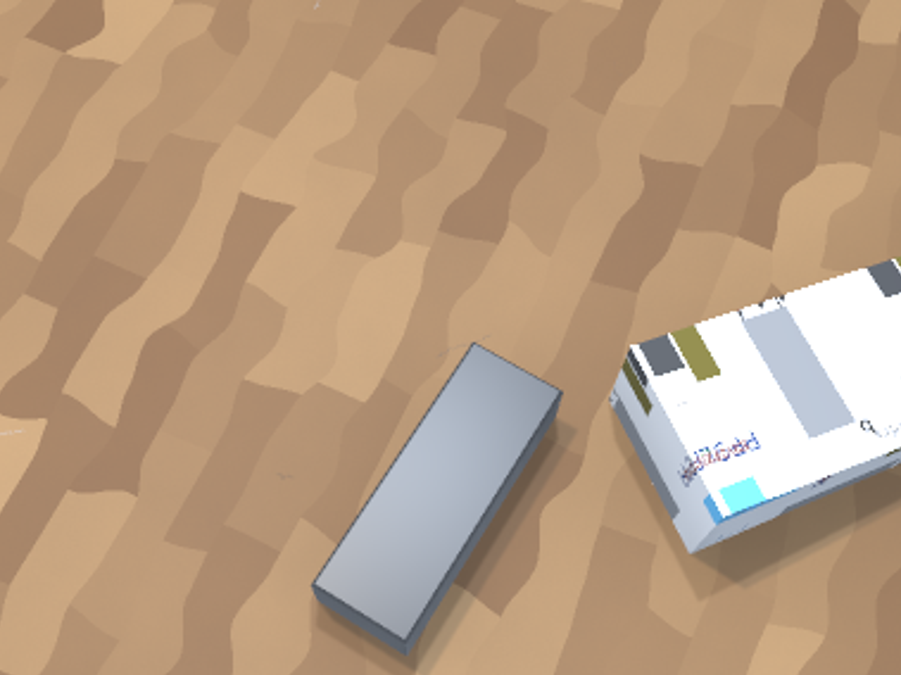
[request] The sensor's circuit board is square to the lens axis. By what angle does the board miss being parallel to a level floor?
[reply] about 26 degrees
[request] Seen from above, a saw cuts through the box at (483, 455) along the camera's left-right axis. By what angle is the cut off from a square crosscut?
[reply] about 29 degrees
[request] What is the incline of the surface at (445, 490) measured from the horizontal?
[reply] about 0 degrees
